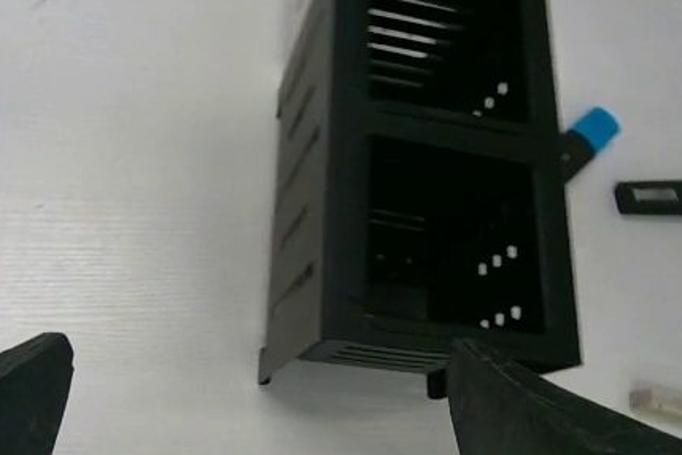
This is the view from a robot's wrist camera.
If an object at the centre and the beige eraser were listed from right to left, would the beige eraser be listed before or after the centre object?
Before

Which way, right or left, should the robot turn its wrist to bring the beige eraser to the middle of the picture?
Right

